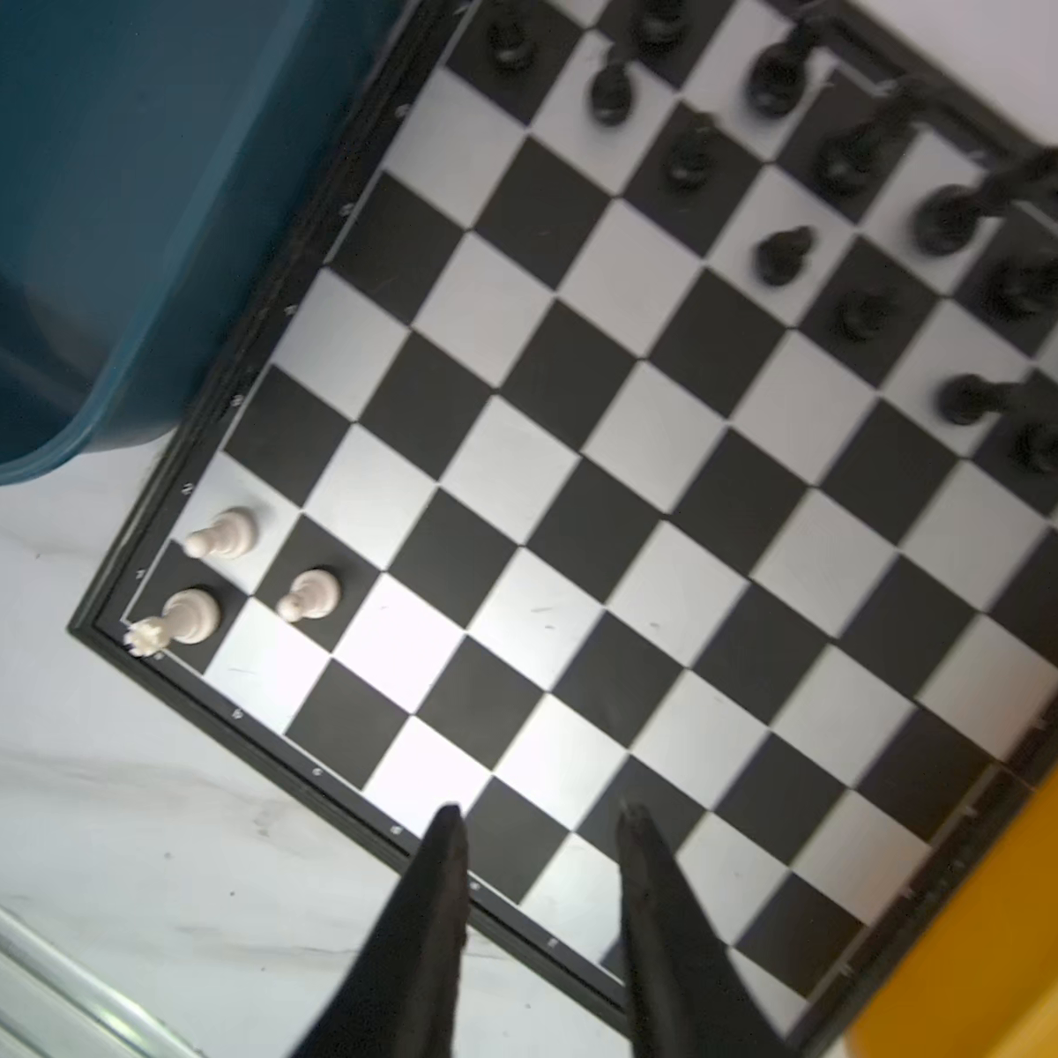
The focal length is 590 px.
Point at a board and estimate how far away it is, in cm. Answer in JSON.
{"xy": [749, 600], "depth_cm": 20.6}
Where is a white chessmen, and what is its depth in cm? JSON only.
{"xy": [185, 622], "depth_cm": 20.7}
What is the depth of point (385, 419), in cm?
20.8
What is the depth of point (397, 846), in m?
0.221
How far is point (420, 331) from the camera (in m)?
0.205
